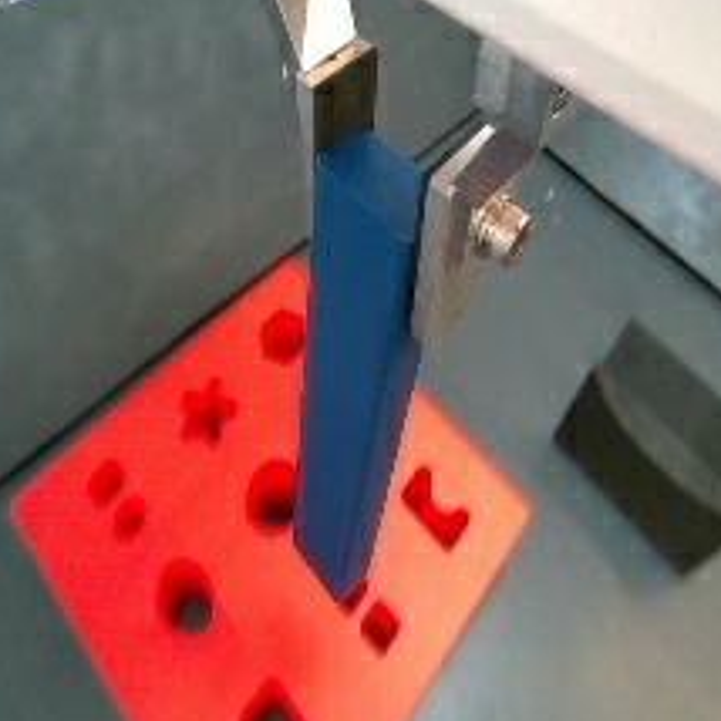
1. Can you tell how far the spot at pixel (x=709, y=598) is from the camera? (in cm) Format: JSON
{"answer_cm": 38}
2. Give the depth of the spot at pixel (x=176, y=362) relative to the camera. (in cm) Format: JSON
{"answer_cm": 36}
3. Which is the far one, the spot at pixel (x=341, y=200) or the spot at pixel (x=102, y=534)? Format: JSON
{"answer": "spot at pixel (x=102, y=534)"}
